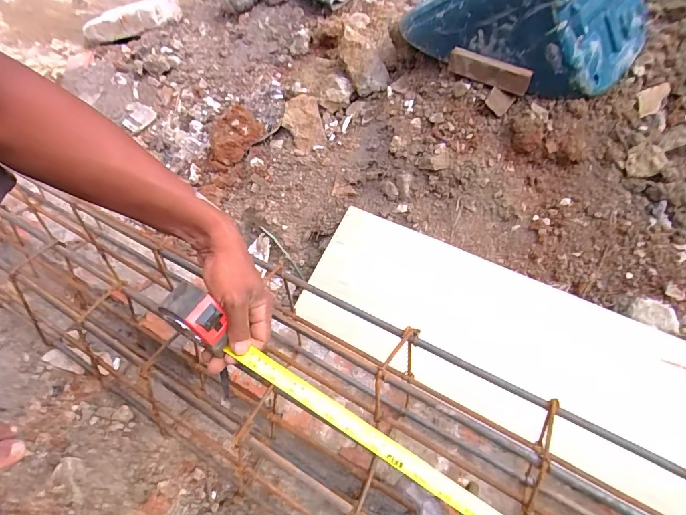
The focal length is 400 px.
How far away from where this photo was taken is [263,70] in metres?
1.136

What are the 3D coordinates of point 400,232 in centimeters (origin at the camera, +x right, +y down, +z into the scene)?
(10.5, -4.5, 73.0)

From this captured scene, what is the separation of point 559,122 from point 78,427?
905 mm

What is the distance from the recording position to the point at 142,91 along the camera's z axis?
1.157 m

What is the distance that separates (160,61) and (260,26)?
30.1 cm

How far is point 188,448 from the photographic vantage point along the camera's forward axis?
0.609m

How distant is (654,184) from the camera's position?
667 millimetres

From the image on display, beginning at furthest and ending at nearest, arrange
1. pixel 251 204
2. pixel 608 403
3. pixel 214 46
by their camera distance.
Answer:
1. pixel 214 46
2. pixel 251 204
3. pixel 608 403

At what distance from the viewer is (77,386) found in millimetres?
667

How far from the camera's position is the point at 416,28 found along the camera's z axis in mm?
773

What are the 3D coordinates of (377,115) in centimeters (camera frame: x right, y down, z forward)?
(7.0, -28.8, 81.6)

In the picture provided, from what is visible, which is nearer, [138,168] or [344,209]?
[138,168]

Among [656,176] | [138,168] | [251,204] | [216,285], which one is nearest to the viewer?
[138,168]

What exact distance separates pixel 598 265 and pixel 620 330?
12.1 centimetres

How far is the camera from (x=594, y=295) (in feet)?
2.166

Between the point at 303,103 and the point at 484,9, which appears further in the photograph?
the point at 303,103

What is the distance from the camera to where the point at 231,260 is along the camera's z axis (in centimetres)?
43.6

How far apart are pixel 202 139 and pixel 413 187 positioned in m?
0.598

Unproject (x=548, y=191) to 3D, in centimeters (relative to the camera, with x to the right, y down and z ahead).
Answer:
(35.8, -11.5, 70.1)

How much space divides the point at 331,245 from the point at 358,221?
6.8 cm

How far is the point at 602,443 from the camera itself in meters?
0.599

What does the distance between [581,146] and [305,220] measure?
0.507 meters

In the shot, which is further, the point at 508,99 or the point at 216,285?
the point at 508,99
